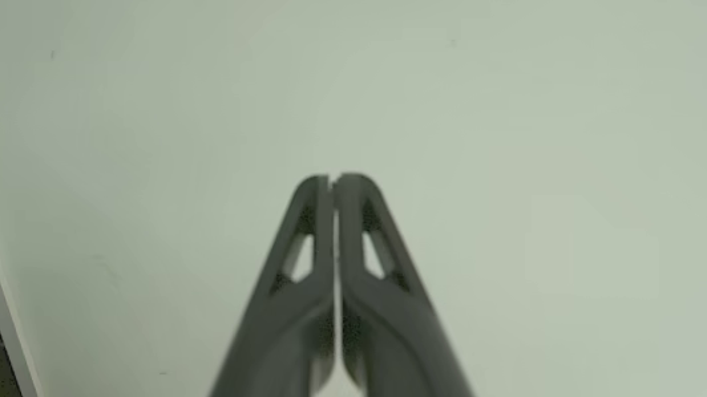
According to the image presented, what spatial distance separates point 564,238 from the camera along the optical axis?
0.781 metres

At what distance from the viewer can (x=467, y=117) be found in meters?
0.691

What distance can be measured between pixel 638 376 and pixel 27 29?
2.848ft

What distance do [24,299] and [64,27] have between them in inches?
15.48

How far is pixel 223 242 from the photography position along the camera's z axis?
2.556 feet

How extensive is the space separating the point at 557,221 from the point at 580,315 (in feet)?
0.503

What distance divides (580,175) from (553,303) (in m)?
0.188

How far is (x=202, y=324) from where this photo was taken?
85.4cm

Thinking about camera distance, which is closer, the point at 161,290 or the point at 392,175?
the point at 392,175

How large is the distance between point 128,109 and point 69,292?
28.9 cm

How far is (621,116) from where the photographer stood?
69.3cm

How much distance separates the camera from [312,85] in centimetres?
66.8

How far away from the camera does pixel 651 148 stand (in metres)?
0.713

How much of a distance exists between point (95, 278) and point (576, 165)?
0.594 meters

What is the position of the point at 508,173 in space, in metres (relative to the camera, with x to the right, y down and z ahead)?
(0.172, -0.029, 0.730)

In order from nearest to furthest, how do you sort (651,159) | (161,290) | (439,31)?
(439,31)
(651,159)
(161,290)

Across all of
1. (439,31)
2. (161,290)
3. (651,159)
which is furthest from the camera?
(161,290)

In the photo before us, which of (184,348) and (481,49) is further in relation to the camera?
(184,348)

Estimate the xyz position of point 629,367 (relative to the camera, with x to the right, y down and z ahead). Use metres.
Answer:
(0.367, 0.224, 0.897)

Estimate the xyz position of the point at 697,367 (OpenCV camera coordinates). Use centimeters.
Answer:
(45.7, 22.3, 89.5)

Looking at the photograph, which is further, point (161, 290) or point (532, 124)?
point (161, 290)

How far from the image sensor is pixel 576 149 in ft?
2.344

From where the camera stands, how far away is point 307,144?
0.706 meters
